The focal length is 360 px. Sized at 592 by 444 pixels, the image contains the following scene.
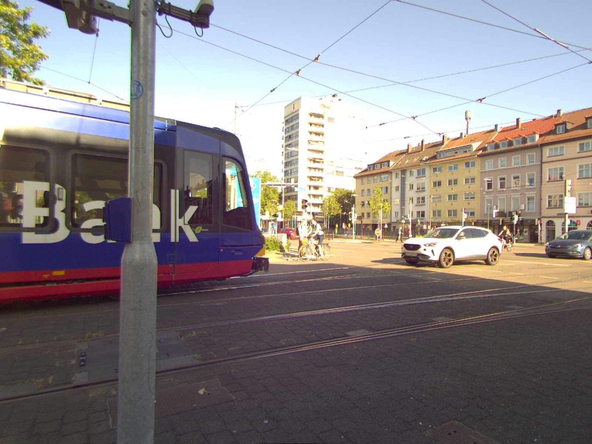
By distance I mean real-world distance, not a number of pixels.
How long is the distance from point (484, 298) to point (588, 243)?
1582cm

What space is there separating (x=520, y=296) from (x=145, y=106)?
796cm

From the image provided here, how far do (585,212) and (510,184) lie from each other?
446 inches

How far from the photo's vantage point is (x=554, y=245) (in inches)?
729

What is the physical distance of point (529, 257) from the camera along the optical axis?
16.7 meters

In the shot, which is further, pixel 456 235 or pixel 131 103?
pixel 456 235

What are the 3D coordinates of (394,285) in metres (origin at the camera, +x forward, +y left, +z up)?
(8.26, -2.24, -1.38)

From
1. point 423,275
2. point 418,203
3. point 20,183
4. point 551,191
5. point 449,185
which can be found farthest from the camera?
point 418,203

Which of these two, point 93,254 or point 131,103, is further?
point 93,254

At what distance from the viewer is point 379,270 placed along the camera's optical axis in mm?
11191

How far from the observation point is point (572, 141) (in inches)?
2009

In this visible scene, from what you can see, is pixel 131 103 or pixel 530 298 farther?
pixel 530 298

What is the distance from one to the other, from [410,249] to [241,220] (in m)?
8.28

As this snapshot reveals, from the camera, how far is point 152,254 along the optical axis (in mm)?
6546

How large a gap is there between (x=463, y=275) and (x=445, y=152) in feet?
214

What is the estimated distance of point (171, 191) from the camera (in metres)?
9.15

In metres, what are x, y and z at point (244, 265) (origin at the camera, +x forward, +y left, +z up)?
(7.83, 1.10, -0.90)

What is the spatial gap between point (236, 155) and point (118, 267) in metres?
3.08

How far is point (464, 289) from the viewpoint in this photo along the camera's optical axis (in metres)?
7.86

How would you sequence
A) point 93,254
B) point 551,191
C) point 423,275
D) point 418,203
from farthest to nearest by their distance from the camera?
point 418,203 → point 551,191 → point 423,275 → point 93,254

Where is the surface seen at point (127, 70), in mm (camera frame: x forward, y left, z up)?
(1589, 731, 629)

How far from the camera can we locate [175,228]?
675cm

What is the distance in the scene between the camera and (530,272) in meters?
11.3
